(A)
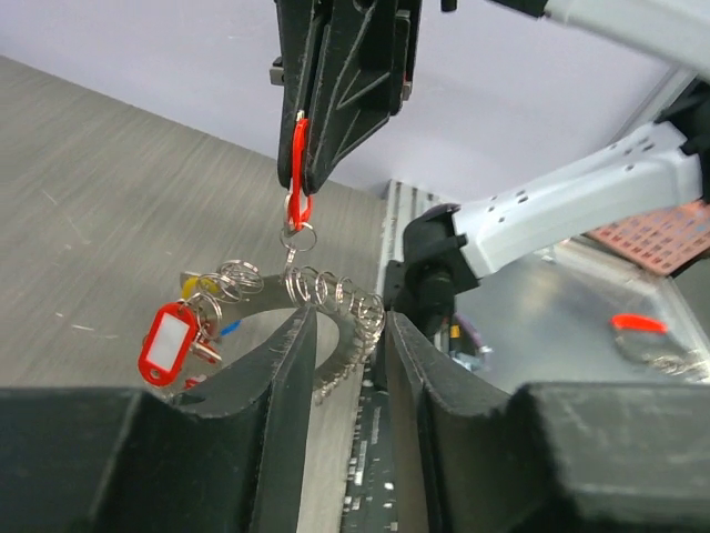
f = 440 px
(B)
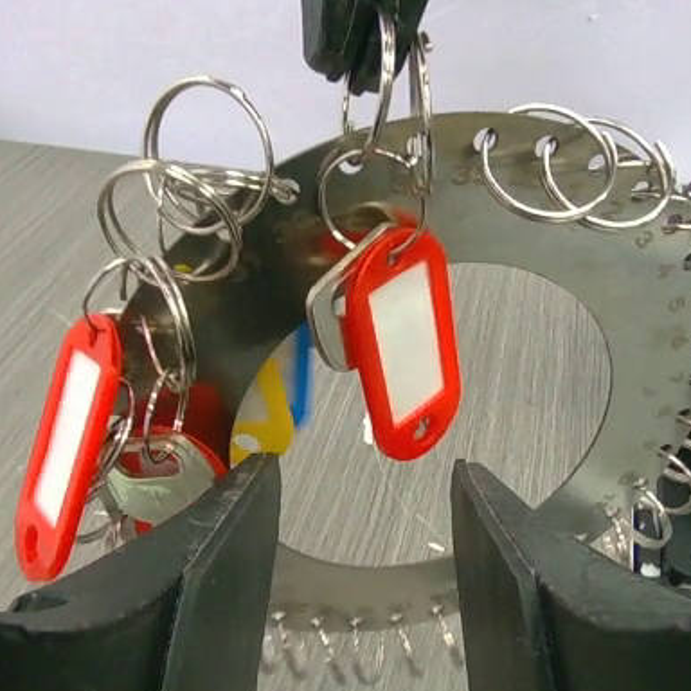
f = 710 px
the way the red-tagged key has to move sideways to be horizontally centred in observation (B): right.
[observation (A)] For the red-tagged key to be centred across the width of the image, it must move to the right.
